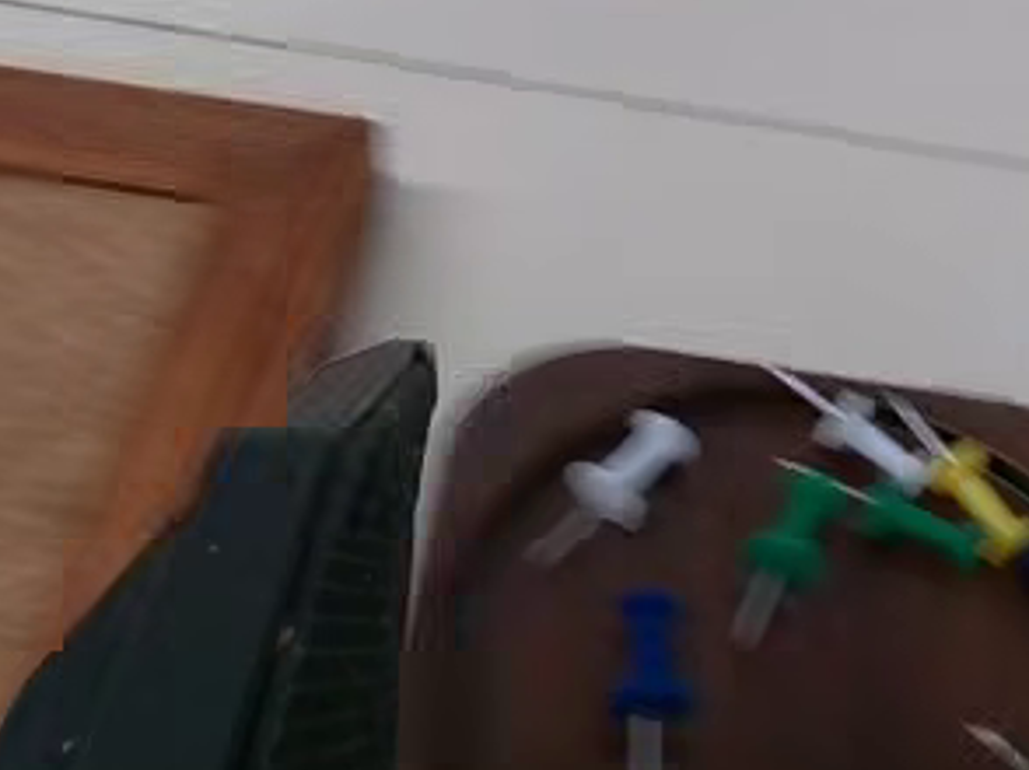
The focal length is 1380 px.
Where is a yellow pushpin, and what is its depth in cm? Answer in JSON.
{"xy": [960, 467], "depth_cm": 17.3}
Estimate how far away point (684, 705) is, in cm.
15.0
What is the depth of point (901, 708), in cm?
15.4
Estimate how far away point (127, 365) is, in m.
0.166
